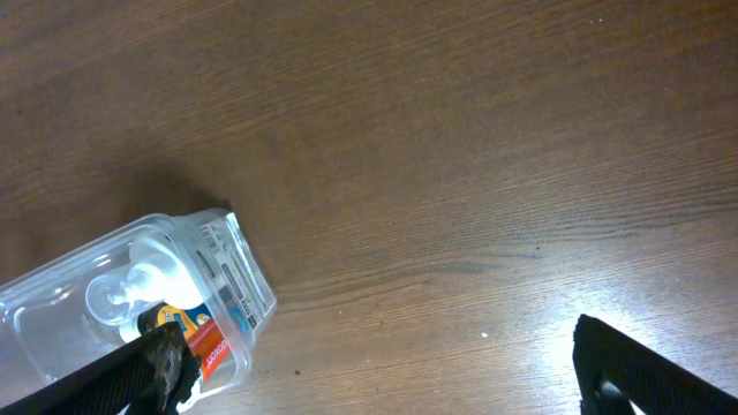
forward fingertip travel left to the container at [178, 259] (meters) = 0.14
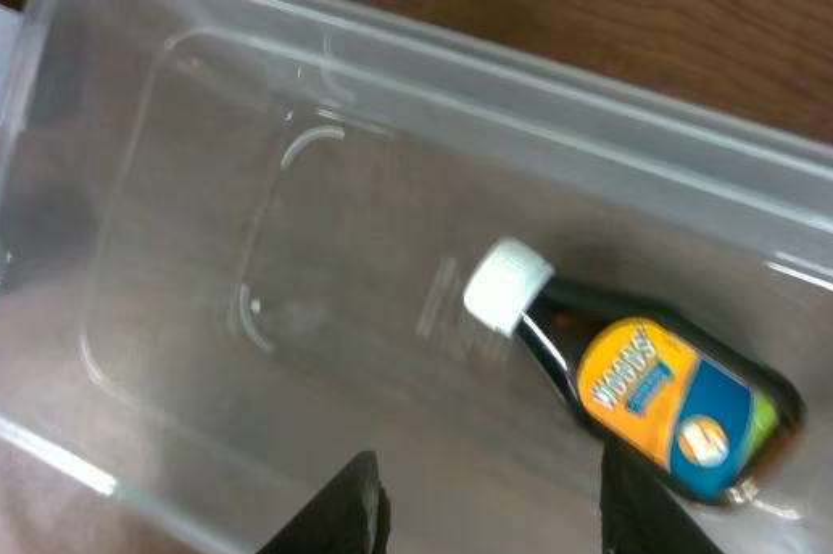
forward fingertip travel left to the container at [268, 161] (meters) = 0.16
